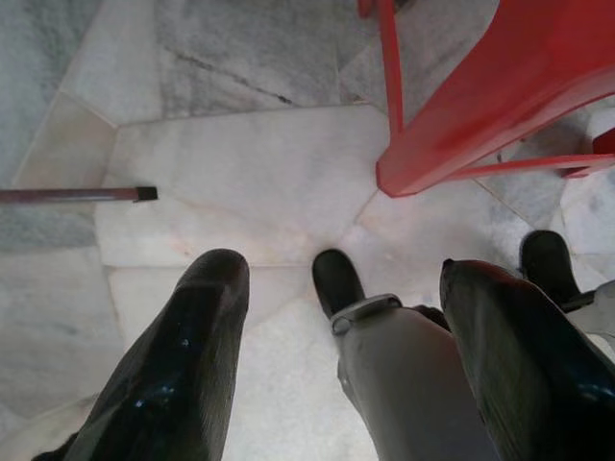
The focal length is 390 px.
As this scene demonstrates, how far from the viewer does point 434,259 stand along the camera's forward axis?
0.630 meters

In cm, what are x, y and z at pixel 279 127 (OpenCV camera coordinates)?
(-4.9, -16.2, 63.3)

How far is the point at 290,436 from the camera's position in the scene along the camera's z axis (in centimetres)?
64.1

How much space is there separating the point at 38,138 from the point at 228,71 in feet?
1.100

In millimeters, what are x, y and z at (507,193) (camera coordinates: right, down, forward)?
(321, -54, 626)

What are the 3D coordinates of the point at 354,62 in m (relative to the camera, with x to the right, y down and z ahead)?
(0.072, -0.264, 0.626)

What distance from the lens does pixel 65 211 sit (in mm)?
648

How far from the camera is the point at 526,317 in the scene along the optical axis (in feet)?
0.226

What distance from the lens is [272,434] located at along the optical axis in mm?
642

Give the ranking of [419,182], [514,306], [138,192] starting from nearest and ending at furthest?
[514,306] → [419,182] → [138,192]

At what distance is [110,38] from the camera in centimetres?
63.6

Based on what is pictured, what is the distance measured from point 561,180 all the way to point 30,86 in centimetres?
88.5

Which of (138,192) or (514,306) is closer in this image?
(514,306)

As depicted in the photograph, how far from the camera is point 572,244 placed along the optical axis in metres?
0.626

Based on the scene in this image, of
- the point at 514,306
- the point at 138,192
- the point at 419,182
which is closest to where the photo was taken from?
the point at 514,306

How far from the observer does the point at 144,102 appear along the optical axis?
25.14 inches

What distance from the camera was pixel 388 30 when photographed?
501 millimetres

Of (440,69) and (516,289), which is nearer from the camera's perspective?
(516,289)

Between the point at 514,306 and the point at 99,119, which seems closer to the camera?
the point at 514,306

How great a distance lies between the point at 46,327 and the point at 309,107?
57.6 centimetres

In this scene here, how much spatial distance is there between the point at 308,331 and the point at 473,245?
0.302m

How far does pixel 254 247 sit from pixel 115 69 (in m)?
0.370

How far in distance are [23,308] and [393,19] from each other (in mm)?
734
